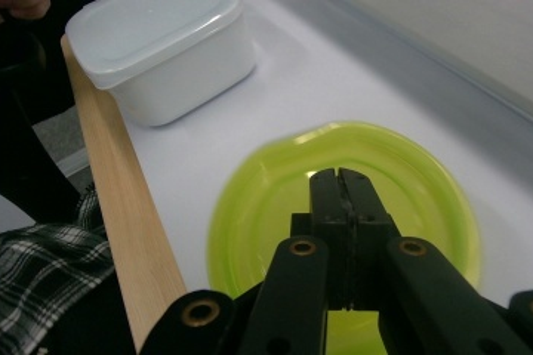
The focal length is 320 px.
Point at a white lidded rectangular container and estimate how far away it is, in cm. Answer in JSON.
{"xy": [165, 51], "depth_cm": 21.8}
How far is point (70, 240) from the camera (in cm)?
32.2
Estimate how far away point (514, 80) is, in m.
0.216
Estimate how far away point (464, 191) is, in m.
0.195
